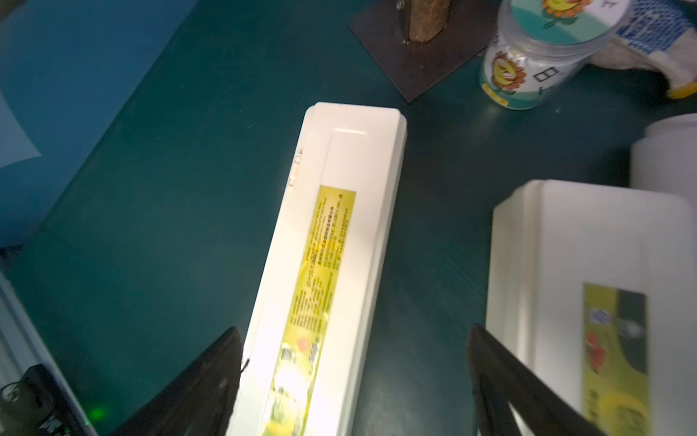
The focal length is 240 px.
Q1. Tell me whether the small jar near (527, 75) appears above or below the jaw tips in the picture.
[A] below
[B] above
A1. [B] above

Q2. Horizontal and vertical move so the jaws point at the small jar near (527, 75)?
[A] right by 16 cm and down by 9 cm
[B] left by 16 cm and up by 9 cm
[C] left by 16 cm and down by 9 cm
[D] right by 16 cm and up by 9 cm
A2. [D] right by 16 cm and up by 9 cm

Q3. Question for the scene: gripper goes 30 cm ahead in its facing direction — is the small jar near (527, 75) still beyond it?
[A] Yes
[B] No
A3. [B] No

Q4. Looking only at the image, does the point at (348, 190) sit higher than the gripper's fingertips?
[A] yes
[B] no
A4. [A] yes

